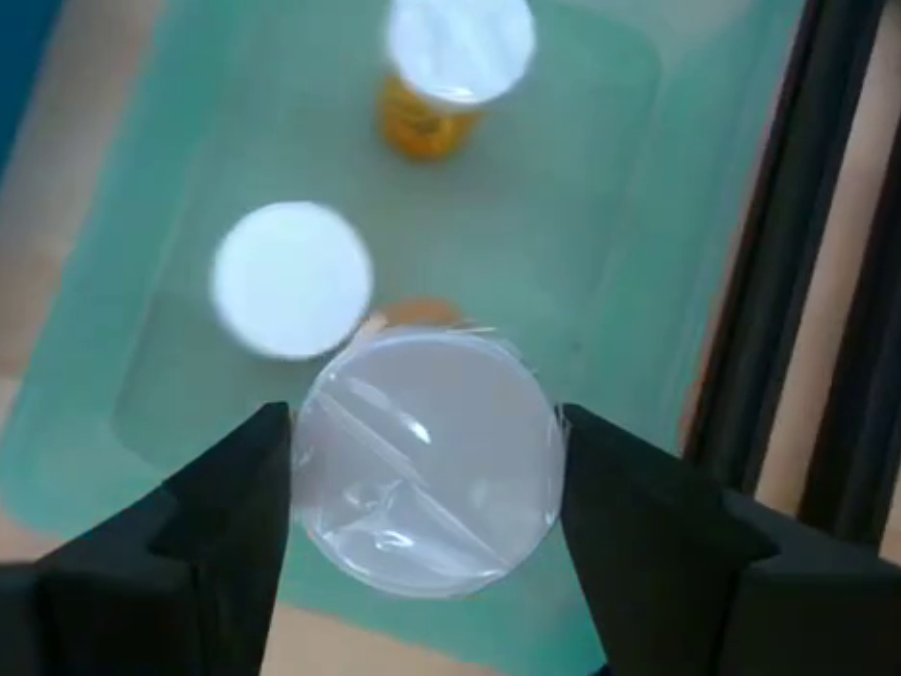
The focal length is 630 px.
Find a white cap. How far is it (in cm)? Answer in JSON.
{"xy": [289, 270], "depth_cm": 17.7}
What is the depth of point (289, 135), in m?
0.249
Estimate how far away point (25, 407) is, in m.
0.232
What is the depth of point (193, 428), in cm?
23.6
